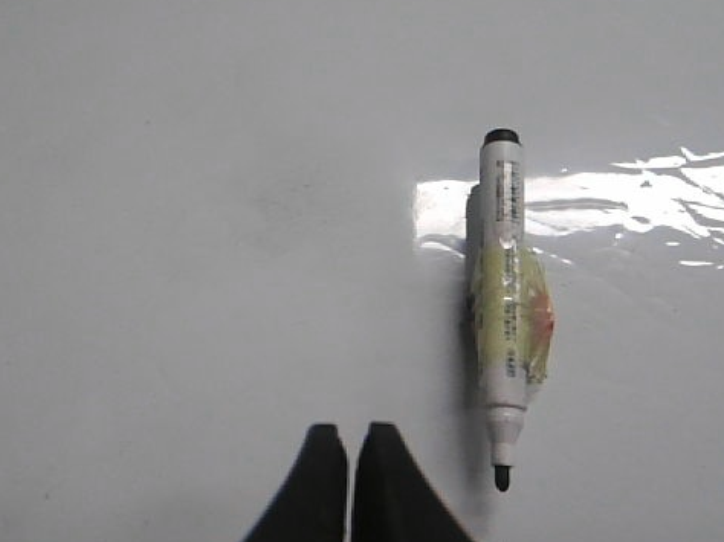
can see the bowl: no
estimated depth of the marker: 0.256 m
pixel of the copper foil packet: copper foil packet not found
